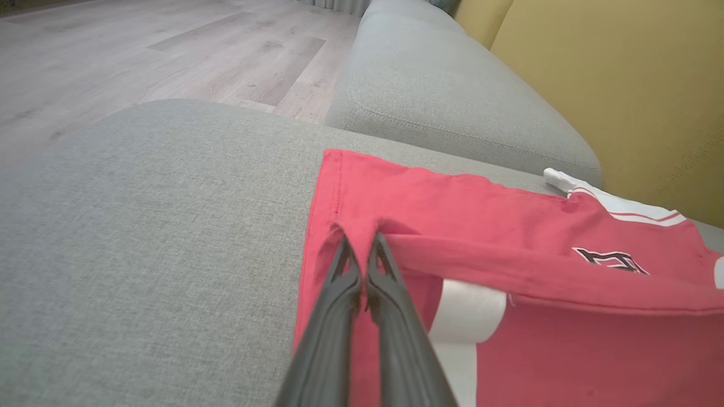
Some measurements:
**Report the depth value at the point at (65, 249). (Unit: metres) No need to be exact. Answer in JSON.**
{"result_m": 0.15}

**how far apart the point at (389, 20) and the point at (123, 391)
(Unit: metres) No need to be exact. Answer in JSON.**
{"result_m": 1.28}

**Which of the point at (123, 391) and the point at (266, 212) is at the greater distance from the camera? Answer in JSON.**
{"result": "point at (266, 212)"}

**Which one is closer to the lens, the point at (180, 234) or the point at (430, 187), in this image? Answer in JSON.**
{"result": "point at (180, 234)"}

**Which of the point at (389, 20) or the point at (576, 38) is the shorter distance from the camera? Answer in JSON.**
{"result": "point at (576, 38)"}

